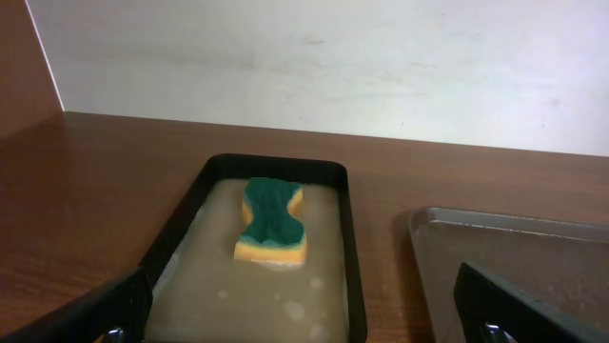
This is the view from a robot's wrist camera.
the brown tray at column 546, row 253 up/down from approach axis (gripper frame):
168 mm down
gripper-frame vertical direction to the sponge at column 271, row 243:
down
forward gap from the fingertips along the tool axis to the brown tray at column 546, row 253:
207 mm
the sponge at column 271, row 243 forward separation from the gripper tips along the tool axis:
170 mm
